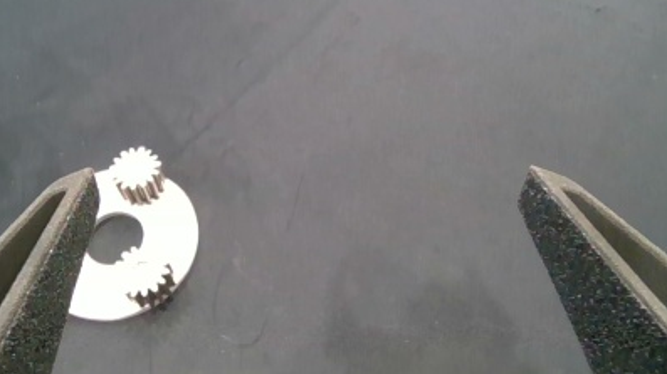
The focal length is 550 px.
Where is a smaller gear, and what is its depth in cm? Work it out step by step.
Pixel: (138, 166)
Edge pixels: (130, 150), (147, 201)
Size in pixels = √((147 − 130)² + (201 − 150)²) = 54 px
Real size ≈ 4.4 cm
Distance = focal length × real size ÷ size in pixels = 550 × 4.4 ÷ 54 = 44.8 cm
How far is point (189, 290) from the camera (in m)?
0.429
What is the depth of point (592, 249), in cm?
9.7
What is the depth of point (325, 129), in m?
0.501
